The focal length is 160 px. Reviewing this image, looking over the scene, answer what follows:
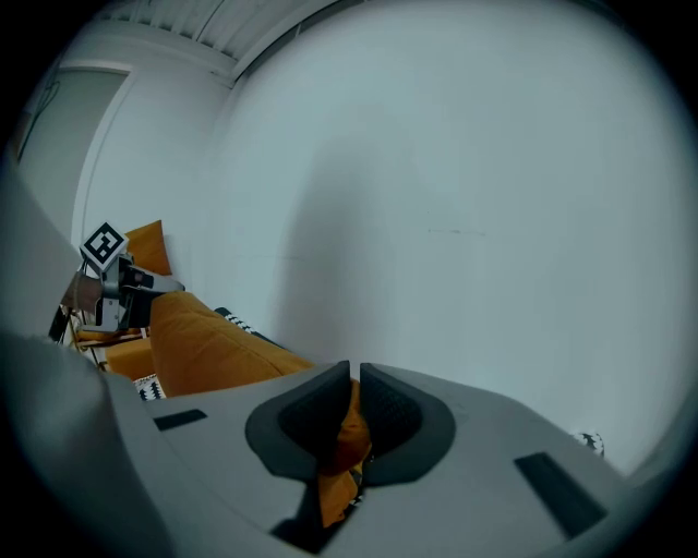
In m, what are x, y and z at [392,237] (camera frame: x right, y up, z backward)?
(0.076, 0.079, -0.308)

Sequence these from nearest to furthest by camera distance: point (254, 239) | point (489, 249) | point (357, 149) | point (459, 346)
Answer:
1. point (489, 249)
2. point (459, 346)
3. point (357, 149)
4. point (254, 239)

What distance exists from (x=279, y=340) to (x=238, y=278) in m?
0.359

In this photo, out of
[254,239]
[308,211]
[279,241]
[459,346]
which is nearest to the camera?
[459,346]

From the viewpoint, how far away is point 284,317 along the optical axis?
48.9cm

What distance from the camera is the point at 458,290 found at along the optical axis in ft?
0.831

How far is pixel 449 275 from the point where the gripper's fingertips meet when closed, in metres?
0.239

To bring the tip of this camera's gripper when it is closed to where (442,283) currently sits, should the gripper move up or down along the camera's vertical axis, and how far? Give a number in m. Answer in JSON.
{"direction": "up", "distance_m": 0.043}

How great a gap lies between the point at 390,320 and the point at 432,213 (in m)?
0.218

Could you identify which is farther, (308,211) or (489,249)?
(308,211)

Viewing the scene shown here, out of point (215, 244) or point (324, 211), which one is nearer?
point (324, 211)

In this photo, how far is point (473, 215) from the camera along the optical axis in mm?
232

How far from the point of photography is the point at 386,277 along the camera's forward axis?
31.8cm

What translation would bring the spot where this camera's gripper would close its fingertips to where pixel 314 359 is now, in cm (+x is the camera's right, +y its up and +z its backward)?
(-9.9, -17.6, -32.6)

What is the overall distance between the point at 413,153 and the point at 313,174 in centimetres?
26.3

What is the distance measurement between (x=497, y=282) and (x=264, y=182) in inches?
28.94

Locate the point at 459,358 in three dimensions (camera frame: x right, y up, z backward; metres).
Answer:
(0.195, -0.146, -0.253)

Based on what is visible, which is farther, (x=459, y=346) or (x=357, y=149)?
(x=357, y=149)

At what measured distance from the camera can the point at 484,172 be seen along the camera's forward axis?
21.3 cm

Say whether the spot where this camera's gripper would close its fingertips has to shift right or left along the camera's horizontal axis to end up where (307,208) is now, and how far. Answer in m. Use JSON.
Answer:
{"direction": "left", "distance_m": 0.114}

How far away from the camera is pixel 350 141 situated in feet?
1.113

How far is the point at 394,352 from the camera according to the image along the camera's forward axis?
12.47 inches

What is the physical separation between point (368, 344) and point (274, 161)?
665 mm

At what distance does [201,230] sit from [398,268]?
1457 mm

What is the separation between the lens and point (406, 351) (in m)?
0.304

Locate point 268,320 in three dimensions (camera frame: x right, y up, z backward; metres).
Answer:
(-0.294, -0.151, -0.536)

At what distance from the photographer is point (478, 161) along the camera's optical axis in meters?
0.216
